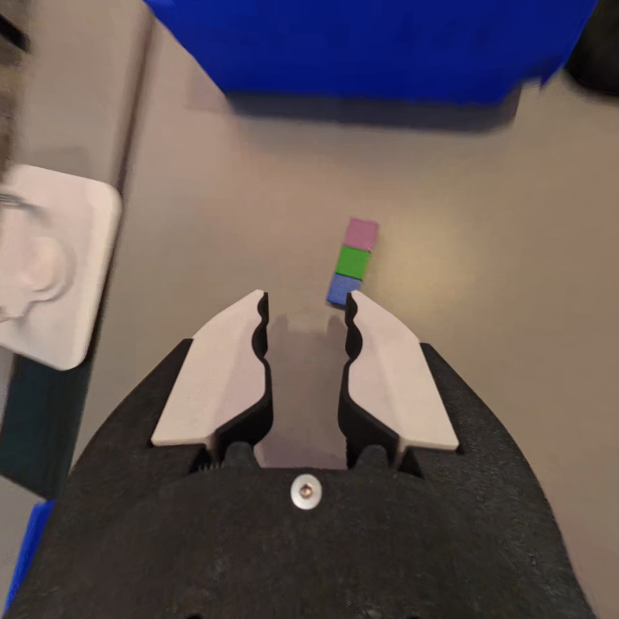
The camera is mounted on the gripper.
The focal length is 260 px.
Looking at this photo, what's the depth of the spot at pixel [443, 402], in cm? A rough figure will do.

The spot at pixel [443, 402] appears at a camera distance of 7 cm.

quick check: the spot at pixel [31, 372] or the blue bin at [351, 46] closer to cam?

Of the spot at pixel [31, 372] and the blue bin at [351, 46], the one in front from the camera's view is the blue bin at [351, 46].

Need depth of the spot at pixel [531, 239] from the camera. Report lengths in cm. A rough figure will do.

The spot at pixel [531, 239] is at a depth of 22 cm.

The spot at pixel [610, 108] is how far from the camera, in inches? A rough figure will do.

Along the camera's viewing axis, the spot at pixel [610, 108] is 8 in out.

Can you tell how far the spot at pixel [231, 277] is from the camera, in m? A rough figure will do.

The range from the camera to the spot at pixel [231, 277] is 0.27 m.

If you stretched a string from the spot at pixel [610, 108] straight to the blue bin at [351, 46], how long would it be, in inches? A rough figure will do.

The estimated distance from the blue bin at [351, 46] to the spot at pixel [610, 108] is 8 in.

